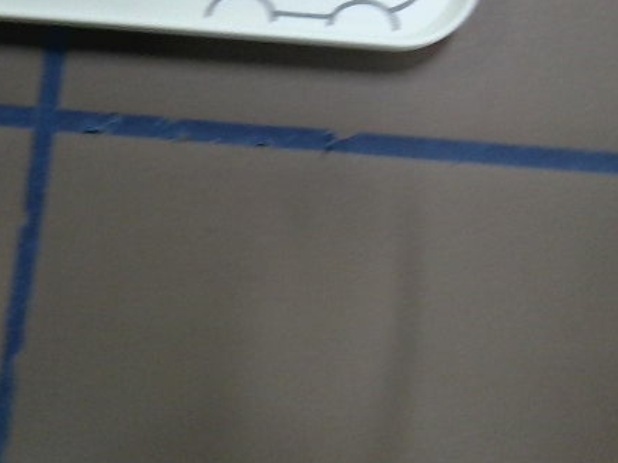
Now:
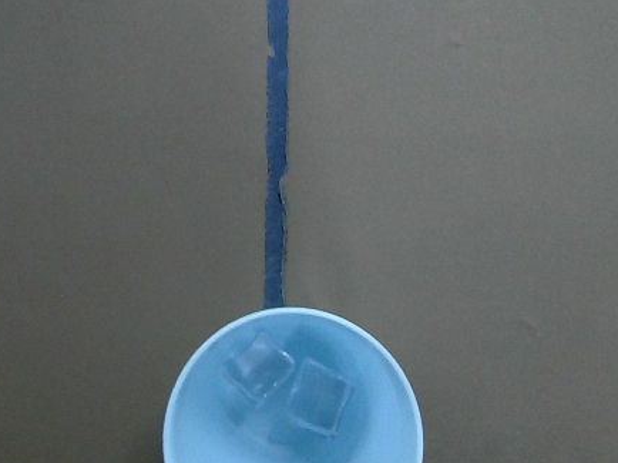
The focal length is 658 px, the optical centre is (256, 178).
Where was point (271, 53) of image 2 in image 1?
[24, 221]
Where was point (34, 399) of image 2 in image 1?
out of view
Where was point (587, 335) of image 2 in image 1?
out of view
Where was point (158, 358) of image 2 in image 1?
out of view
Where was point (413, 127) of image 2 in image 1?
[159, 313]
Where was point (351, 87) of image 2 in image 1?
[100, 265]
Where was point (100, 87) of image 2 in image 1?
out of view
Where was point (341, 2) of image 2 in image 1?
[102, 173]
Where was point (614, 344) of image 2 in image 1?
out of view
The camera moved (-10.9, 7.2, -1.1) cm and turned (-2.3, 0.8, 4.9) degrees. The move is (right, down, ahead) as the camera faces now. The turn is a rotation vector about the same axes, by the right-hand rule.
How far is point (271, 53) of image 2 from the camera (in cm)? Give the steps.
Match in image 1: (24, 221)
Lens distortion: small
With the camera's turn undone = (24, 221) rotated by (2.3, -0.8, -4.9) degrees = (18, 215)
Shift in x = 18 - 271 = -253 px
Pixels from centre = 18 - 256 = -238 px
Depth = (focal length * move right - pixels from centre * move ahead) / shift = (658 * (-10.9) - (-238) * (-1.1)) / (-253) = (-7172.2 - 261.8) / (-253) = -7434 / (-253) = 29.4 cm
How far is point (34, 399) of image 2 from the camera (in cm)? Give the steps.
Match in image 1: out of view, so can't triangulate
Depth ≈ 27.8 cm
